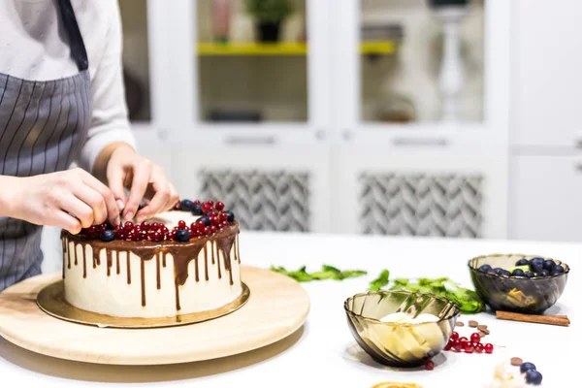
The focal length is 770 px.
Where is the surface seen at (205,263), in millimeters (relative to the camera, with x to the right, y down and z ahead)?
(-124, 100, 1107)

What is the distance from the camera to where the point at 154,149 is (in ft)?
10.2

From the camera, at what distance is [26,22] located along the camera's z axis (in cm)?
130

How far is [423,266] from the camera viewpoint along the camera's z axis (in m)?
1.41

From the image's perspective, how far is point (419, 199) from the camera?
9.59 ft

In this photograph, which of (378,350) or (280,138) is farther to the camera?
(280,138)

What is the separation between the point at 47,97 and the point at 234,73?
6.37ft

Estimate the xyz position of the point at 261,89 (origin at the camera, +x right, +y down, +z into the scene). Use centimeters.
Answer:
(-12, -43, 319)

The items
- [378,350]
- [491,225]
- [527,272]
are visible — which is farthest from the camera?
[491,225]

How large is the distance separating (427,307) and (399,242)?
61 centimetres

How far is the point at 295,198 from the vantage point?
3033mm

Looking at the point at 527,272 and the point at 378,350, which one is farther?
the point at 527,272

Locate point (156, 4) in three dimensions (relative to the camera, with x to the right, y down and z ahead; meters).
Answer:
(-0.54, -0.76, 3.05)

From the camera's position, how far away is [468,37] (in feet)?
9.53

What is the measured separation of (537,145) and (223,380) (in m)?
2.15

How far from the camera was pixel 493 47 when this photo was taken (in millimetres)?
2797

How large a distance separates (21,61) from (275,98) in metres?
1.89

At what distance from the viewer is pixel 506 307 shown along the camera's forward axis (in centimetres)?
112

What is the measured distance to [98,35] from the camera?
1398mm

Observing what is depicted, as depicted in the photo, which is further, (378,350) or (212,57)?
(212,57)

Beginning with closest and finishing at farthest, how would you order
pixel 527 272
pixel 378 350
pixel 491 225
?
pixel 378 350 → pixel 527 272 → pixel 491 225

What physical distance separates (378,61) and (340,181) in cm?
50

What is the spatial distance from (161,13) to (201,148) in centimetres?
56
